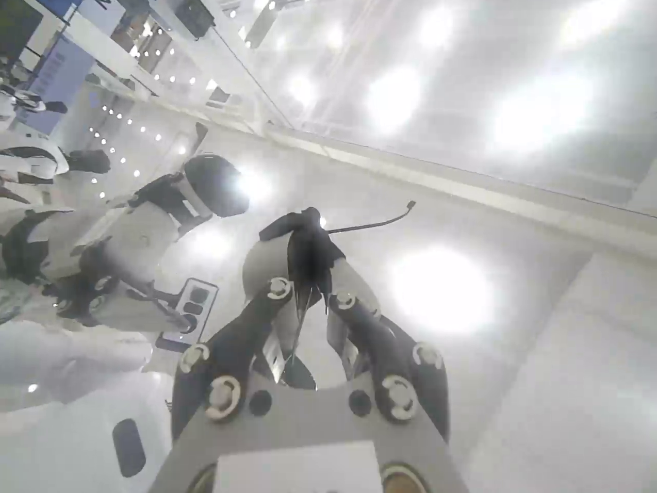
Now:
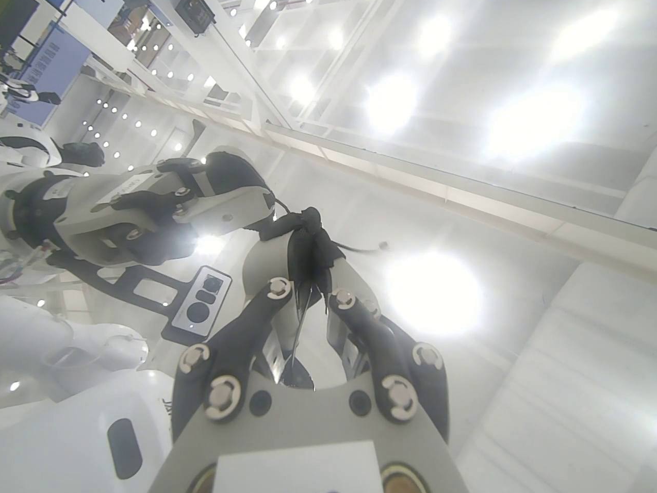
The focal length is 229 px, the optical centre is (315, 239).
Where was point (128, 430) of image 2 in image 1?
[132, 430]
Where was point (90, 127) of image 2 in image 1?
[96, 134]
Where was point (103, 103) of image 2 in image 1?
[109, 110]
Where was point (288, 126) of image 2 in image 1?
[290, 125]
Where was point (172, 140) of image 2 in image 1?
[176, 143]
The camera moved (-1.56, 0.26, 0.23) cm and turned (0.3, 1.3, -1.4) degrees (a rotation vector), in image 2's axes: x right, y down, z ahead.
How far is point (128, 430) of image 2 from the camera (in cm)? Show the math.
In image 1: (132, 430)
Lens distortion: small
Corrected for the turn = (132, 430) rotated by (-0.3, -1.3, 1.4) degrees = (118, 431)
Shift in x = 118 − 128 = -10 px
Pixels from centre = 118 − 315 = -197 px
Depth = (focal length × move right − pixels from centre × move ahead) ÷ shift = (229 × (-1.56) − (-197) × 0.23) ÷ (-10) = (-357.24 − (-45.31)) ÷ (-10) = -311.93 ÷ (-10) = 31.2 cm
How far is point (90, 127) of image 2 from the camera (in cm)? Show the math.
In image 1: (96, 134)
Lens distortion: small
Corrected for the turn = (96, 134) rotated by (-0.3, -1.3, 1.4) degrees = (89, 128)
Shift in x = 89 − 90 = -1 px, too small to triangulate
Depth by eye ≈ 580.9 cm
